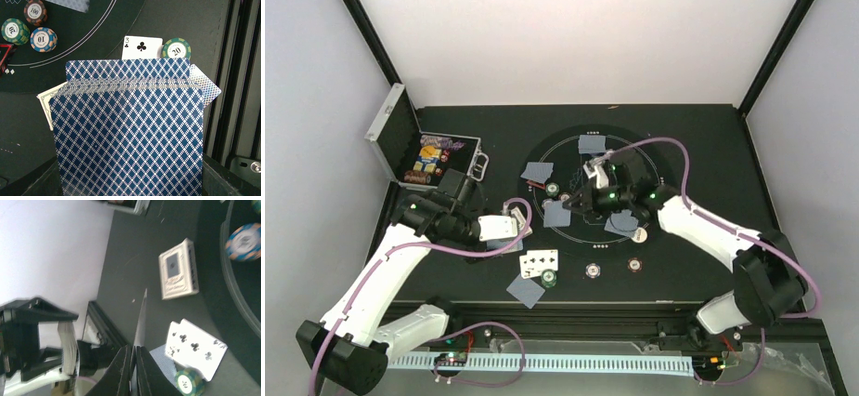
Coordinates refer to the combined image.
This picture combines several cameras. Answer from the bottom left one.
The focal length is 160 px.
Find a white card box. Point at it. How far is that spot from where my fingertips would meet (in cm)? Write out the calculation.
Where the fingertips would meet: pixel (133, 354), depth ≈ 9.6 cm
White card box: pixel (179, 275), depth ≈ 27.4 cm
Ahead = object depth - fingertip depth = 27.4 - 9.6 = 17.8 cm
Right of the fingertips ≈ 8.4 cm
Down from the fingertips ≈ -7.3 cm
Total distance = √(ahead² + right² + down²) = √(17.8² + 8.4² + (-7.3)²) = 21.0 cm
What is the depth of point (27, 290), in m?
0.580
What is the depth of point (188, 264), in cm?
26.1
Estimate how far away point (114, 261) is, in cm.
53.3
